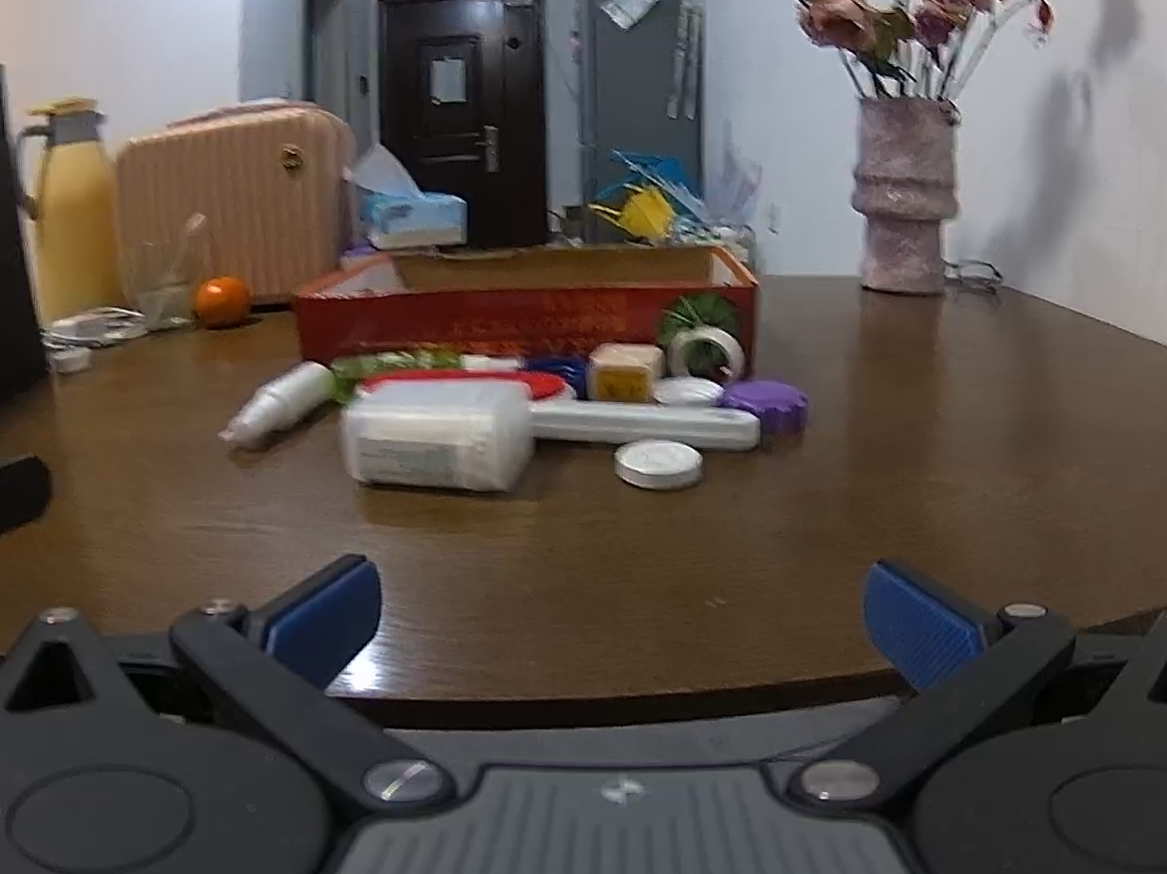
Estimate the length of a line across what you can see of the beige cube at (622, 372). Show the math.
Physical size ~ 4.5 cm
Endpoints: (587, 370), (660, 375)
Size in the image = sqrt((660 - 587)**2 + (375 - 370)**2) = 73 px
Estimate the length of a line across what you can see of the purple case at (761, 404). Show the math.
Physical size ~ 5.5 cm
Endpoints: (723, 389), (807, 423)
Size in the image = sqrt((807 - 723)**2 + (423 - 389)**2) = 91 px
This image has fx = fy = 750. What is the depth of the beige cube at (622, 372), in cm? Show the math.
Depth = focal length * physical size / size in the image = 750 * 4.5 / 73 = 46.2 cm
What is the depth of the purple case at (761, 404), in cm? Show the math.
Depth = focal length * physical size / size in the image = 750 * 5.5 / 91 = 45.3 cm
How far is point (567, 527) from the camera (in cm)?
32.7
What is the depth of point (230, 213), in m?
0.776
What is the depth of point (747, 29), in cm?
239.5
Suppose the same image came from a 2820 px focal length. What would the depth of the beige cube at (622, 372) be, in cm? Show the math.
Depth = focal length * physical size / size in the image = 2820 * 4.5 / 73 = 173.8 cm
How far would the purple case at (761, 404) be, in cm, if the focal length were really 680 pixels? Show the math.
Depth = focal length * physical size / size in the image = 680 * 5.5 / 91 = 41.1 cm
